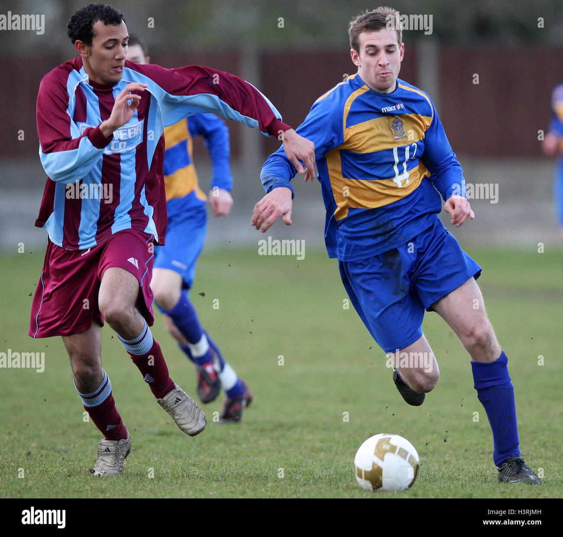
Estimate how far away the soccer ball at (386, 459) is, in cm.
771.5
